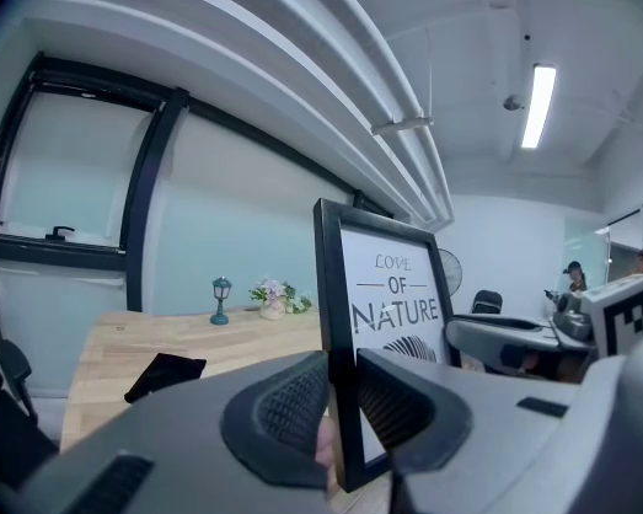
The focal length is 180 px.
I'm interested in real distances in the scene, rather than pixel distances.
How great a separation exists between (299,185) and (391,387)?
4.982ft

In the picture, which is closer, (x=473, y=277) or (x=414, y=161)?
(x=414, y=161)

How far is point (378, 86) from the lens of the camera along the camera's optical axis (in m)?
0.767

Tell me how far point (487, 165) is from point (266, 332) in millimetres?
3998

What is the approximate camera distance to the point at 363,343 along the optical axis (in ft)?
0.380

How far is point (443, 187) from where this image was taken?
1.680 meters

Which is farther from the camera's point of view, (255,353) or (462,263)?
(462,263)

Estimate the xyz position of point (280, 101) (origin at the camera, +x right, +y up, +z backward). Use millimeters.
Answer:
(-232, 823, -806)

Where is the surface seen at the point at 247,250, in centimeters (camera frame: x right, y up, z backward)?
(-50.1, 4.6, -122.1)

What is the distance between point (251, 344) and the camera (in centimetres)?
58.8

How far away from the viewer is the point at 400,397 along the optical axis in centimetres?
6.4

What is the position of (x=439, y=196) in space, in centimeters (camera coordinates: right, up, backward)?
(148.6, 78.4, -200.3)

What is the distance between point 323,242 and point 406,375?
9.1 cm

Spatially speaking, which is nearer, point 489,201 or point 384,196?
point 384,196

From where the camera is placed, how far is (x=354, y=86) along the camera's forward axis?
76.9 cm

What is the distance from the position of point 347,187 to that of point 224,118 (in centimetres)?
123.8

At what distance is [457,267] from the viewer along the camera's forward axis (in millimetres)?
2108

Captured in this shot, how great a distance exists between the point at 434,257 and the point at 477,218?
11.090 ft

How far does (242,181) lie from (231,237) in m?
0.370

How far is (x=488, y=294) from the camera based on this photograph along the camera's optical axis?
2095mm

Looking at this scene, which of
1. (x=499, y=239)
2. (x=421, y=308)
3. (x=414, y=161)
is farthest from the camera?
(x=499, y=239)

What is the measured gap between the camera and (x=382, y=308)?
0.128 m

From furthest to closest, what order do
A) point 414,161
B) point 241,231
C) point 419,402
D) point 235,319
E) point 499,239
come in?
point 499,239
point 414,161
point 241,231
point 235,319
point 419,402
